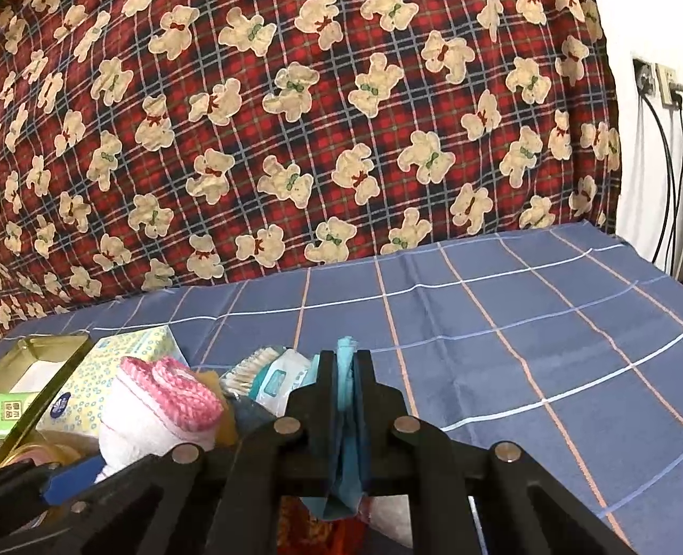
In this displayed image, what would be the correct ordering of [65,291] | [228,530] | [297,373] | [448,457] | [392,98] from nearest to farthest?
1. [228,530]
2. [448,457]
3. [297,373]
4. [392,98]
5. [65,291]

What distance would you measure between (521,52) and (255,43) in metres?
0.356

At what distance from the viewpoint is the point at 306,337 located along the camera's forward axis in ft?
0.999

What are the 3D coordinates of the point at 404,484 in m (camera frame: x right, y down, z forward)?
(0.014, 0.047, 0.063)

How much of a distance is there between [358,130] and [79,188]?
414mm

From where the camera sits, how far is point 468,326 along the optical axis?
0.885 feet

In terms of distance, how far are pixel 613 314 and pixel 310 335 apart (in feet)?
0.961

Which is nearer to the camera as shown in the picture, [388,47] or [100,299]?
[388,47]

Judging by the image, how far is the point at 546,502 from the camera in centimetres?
4.6

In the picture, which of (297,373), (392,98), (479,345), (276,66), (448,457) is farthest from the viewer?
(392,98)

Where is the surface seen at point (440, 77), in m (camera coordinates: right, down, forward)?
(0.124, -0.251, 0.342)

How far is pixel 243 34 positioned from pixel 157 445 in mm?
417

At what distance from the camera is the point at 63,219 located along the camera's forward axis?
14.77 inches

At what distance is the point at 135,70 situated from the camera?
0.296 metres

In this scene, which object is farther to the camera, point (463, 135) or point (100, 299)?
point (100, 299)

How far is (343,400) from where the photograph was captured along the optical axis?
102 mm

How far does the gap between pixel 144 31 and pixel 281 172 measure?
0.924ft

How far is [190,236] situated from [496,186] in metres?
0.431

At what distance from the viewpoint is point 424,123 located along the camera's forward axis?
372 mm

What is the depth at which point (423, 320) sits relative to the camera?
29.2 centimetres

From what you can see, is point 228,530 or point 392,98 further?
point 392,98

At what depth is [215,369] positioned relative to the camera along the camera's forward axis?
0.898 ft

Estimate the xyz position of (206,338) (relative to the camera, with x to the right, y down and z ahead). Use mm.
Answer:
(-144, 66, 325)
